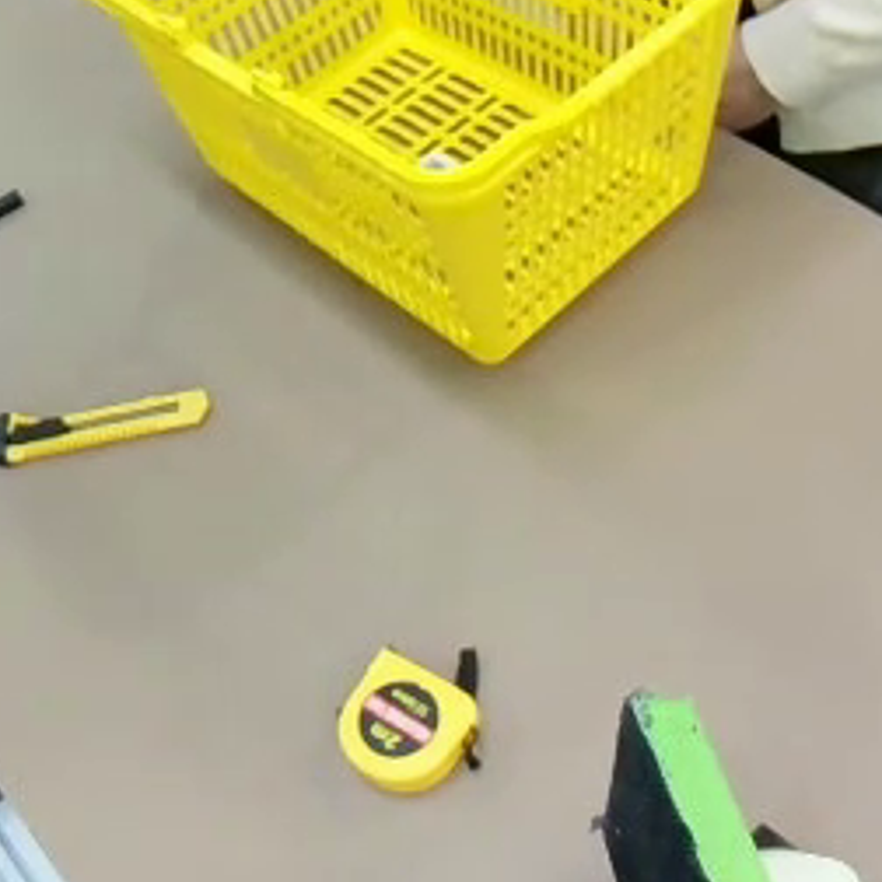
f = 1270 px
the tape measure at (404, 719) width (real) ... 6.7 cm
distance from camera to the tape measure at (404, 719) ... 57.5 cm
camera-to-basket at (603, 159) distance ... 62.7 cm
